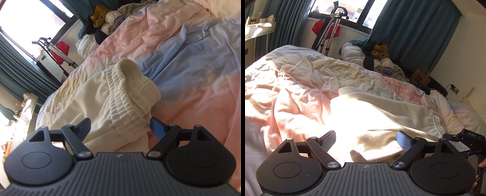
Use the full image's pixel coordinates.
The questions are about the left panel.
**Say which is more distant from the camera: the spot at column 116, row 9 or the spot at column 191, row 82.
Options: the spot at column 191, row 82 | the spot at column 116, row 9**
the spot at column 116, row 9

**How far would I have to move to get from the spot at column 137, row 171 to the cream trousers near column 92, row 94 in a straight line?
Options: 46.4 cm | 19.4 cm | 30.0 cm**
19.4 cm

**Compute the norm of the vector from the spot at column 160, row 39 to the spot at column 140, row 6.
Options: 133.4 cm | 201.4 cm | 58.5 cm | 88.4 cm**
88.4 cm

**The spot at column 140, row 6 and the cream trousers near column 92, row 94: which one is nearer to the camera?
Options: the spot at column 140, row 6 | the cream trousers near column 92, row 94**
the cream trousers near column 92, row 94

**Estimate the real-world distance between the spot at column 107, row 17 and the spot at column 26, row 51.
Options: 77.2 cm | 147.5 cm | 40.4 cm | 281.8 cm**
147.5 cm

